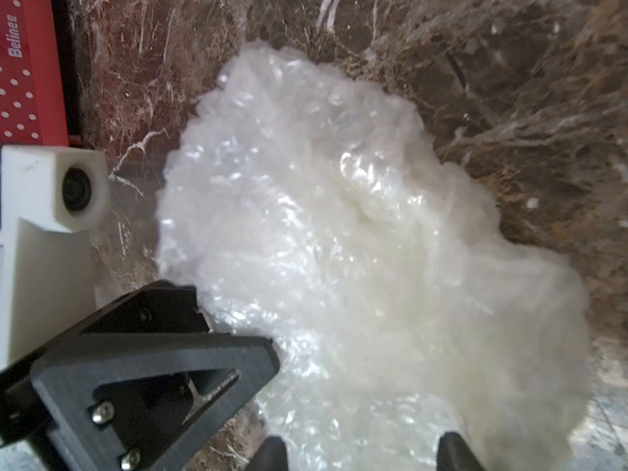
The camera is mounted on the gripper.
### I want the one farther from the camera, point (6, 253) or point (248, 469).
The more distant is point (6, 253).

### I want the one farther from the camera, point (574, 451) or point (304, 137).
The more distant is point (574, 451).

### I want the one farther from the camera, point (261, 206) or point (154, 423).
The more distant is point (154, 423).

